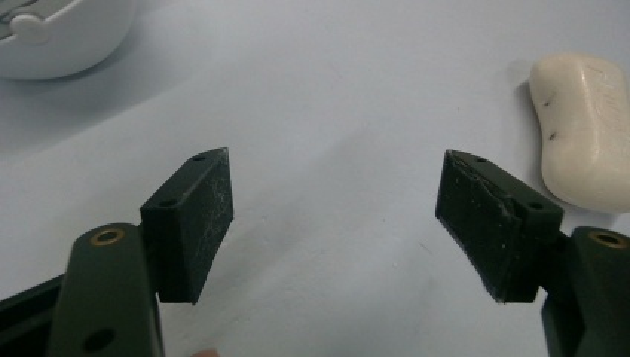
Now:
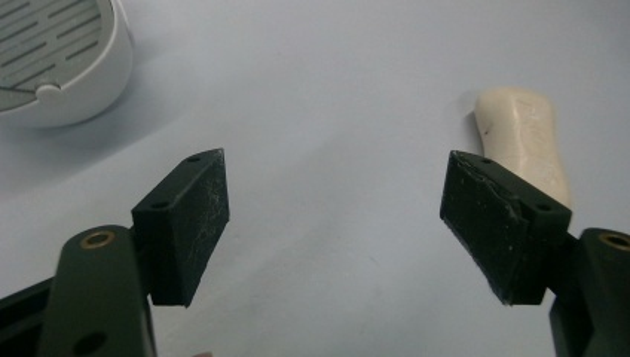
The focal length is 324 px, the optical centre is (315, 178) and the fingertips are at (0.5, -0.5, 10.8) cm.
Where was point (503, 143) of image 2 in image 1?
[570, 115]
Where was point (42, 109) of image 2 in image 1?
[21, 49]
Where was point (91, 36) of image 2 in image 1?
out of view
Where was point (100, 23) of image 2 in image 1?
out of view
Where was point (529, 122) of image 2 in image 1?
[602, 91]
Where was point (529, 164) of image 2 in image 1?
[607, 137]
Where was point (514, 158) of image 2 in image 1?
[588, 131]
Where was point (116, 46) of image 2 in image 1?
out of view
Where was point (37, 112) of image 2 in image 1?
[16, 53]
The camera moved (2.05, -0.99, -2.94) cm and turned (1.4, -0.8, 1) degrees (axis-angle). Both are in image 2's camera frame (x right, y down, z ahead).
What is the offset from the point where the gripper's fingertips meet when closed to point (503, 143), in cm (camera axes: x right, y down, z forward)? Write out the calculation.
Match in image 1: (570, 115)
Lens distortion: small
With the camera's turn undone = (570, 115) rotated by (-1.4, 0.8, -1) degrees = (575, 118)
Shift in x = 575 - 503 = 72 px
Pixels from centre = 575 - 315 = 260 px
Depth = (focal length * move right - pixels from centre * move ahead) / shift = (324 * 2.05 - 260 * (-2.94)) / 72 = (664.2 - (-764.4)) / 72 = 1428.6 / 72 = 19.8 cm
Right of the camera: about 11.6 cm
Down from the camera: about -2.2 cm
Offset = (right, down, depth) - fingertips = (11.6, -2.2, 19.8) - (0.5, -0.5, 10.8) = (11.1, -1.7, 9.0) cm
If I closed now, would that point be between the fingertips? no
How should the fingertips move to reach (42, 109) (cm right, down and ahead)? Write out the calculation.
Match in image 1: (21, 49)
Lens distortion: small
With the camera's turn undone = (21, 49) rotated by (-1.4, 0.8, -1) degrees = (30, 65)
Shift in y = 65 - 109 = -44 px
Pixels from centre = 65 - 178 = -113 px
Depth = (focal length * move down - pixels from centre * move ahead) / shift = (324 * (-0.99) - (-113) * (-2.94)) / (-44) = (-320.76 - 332.22) / (-44) = -652.98 / (-44) = 14.8 cm
Right of the camera = (x - centre x) * depth / focal length = (42 - 315) * 14.8 / 324 = -12.5 cm
Down from the camera = (y - centre y) * depth / focal length = (109 - 178) * 14.8 / 324 = -3.2 cm
Offset = (right, down, depth) - fingertips = (-12.5, -3.2, 14.8) - (0.5, -0.5, 10.8) = (-13.0, -2.7, 4.0) cm
If I closed now, would that point be between the fingertips? no
